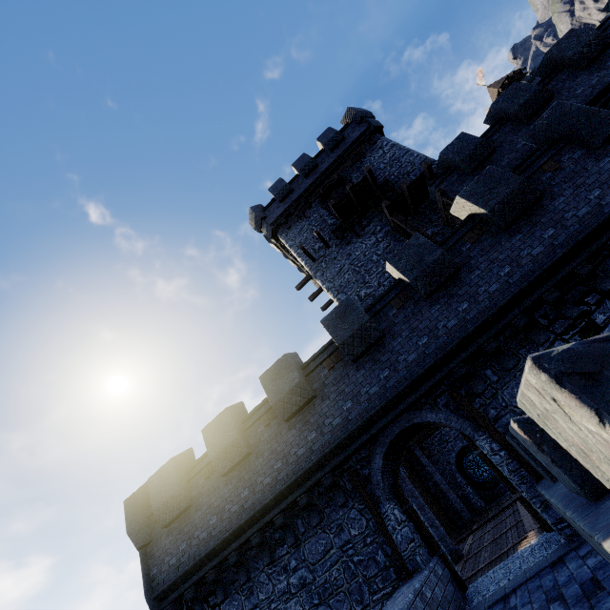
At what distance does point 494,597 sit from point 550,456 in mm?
5441

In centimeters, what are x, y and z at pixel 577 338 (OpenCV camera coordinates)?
(680, 85, 762)

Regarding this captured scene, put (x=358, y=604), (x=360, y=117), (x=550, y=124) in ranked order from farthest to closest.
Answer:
(x=360, y=117)
(x=550, y=124)
(x=358, y=604)

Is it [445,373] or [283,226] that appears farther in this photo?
[283,226]

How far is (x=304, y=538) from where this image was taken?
8.98 metres

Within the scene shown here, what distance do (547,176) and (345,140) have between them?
609 inches

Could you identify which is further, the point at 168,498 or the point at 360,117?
the point at 360,117

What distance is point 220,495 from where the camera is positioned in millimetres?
10375

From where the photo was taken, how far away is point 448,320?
349 inches

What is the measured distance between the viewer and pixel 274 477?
9672mm

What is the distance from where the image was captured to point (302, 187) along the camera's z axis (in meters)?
22.0

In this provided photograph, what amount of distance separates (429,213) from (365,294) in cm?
555

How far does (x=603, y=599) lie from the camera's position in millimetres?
3961

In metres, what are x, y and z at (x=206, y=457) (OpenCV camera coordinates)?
(-3.68, 5.68, 11.39)

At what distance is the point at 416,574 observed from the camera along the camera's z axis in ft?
23.6

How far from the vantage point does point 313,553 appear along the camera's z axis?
870cm

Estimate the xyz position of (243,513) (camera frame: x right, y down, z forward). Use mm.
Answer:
(-1957, 6631, 9711)

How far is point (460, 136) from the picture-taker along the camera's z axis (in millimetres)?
13938

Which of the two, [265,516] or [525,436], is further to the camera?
[265,516]

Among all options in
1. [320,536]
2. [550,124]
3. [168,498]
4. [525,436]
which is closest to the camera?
[525,436]

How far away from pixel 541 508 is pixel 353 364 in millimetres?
5422

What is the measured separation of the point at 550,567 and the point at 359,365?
5.80 meters

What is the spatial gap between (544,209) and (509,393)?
5.34 meters
